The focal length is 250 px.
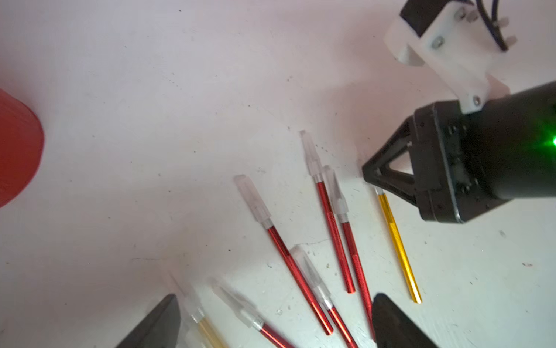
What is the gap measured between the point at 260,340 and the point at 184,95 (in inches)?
8.49

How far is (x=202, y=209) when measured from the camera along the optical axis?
0.217m

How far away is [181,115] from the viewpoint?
0.775ft

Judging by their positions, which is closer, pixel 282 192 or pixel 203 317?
pixel 203 317

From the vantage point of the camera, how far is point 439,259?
0.243m

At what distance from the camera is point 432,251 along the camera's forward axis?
24.4 cm

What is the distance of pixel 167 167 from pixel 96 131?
7.0 cm

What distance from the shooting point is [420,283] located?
23.3cm

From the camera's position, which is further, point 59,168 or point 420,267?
point 420,267

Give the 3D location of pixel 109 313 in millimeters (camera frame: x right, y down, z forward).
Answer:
(-126, 98, 185)

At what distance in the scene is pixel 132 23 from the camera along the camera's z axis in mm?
255

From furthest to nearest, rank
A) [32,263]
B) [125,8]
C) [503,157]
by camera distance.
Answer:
1. [125,8]
2. [32,263]
3. [503,157]

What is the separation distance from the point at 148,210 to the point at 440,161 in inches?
8.54

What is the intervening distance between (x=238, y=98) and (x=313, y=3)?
0.162 meters

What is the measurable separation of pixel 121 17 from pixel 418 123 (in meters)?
0.299

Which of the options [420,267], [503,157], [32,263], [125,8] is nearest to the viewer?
[503,157]

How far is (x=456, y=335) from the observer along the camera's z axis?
0.226 metres

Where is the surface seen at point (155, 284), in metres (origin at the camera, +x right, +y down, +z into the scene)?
(-0.097, 0.081, 0.195)

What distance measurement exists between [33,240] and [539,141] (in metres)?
0.330

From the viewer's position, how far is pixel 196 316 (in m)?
0.194

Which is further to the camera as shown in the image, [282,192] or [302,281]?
[282,192]

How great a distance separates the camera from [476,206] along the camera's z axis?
146 mm

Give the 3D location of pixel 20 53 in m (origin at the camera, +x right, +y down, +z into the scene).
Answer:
(-0.241, -0.105, 0.226)
